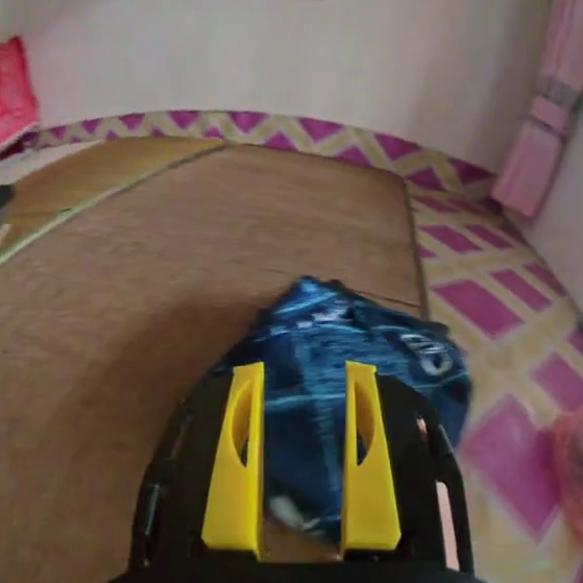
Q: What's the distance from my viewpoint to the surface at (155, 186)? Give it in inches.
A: 40.3 inches
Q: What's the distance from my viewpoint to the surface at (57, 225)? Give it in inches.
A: 30.1 inches
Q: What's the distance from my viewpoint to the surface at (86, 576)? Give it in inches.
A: 6.5 inches
